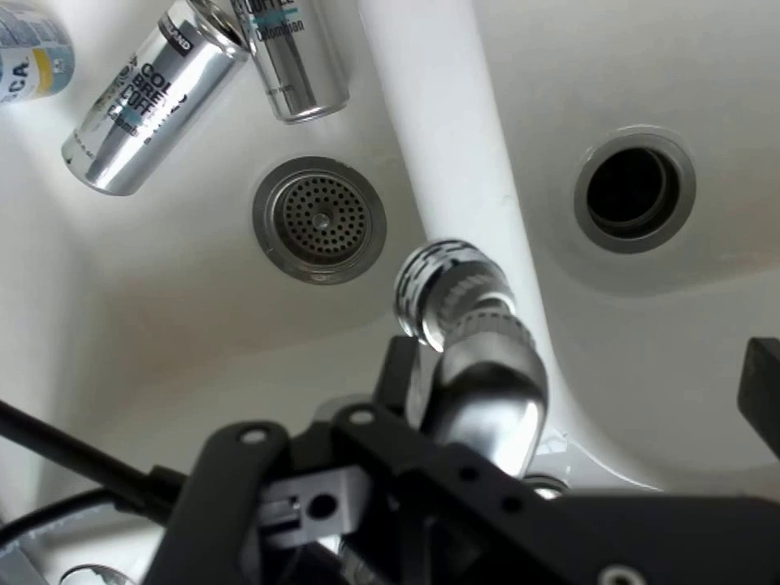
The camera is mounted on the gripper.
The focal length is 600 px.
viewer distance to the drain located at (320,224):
20.7 inches
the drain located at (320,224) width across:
4.5 inches
